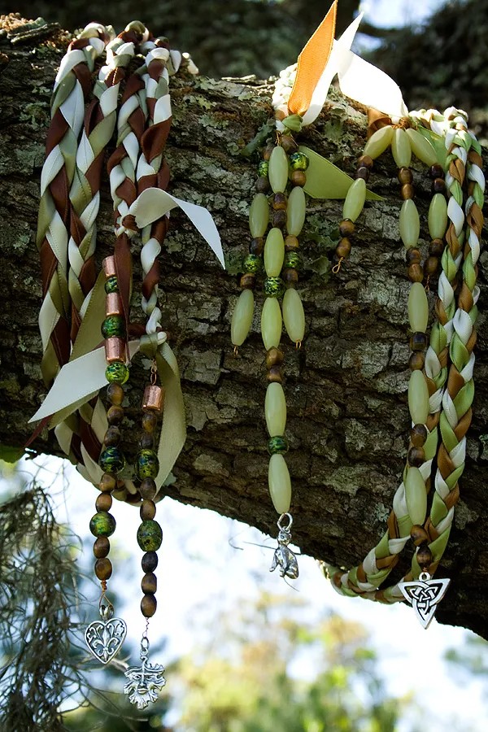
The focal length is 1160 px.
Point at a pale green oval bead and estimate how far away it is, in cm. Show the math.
Pixel: (416, 496)
Endpoints: (413, 468), (420, 525)
Apparent size = sqrt((420 - 413)**2 + (525 - 468)**2) = 57 px
True size ~ 2.1 cm
Depth = focal length * true size / apparent size = 1160 * 2.1 / 57 = 42.7 cm
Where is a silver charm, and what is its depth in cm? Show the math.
Pixel: (144, 679)
Endpoints: (141, 708), (146, 635)
Apparent size = sqrt((146 - 141)**2 + (708 - 635)**2) = 73 px
True size ~ 2.5 cm
Depth = focal length * true size / apparent size = 1160 * 2.5 / 73 = 39.7 cm
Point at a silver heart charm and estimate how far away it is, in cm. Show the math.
Pixel: (106, 638)
Endpoints: (94, 655), (119, 617)
Apparent size = sqrt((119 - 94)**2 + (655 - 617)**2) = 45 px
True size ~ 1.6 cm
Depth = focal length * true size / apparent size = 1160 * 1.6 / 45 = 41.2 cm
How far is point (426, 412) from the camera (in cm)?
42.6
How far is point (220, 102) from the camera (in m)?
0.466
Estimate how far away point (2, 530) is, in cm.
51.4
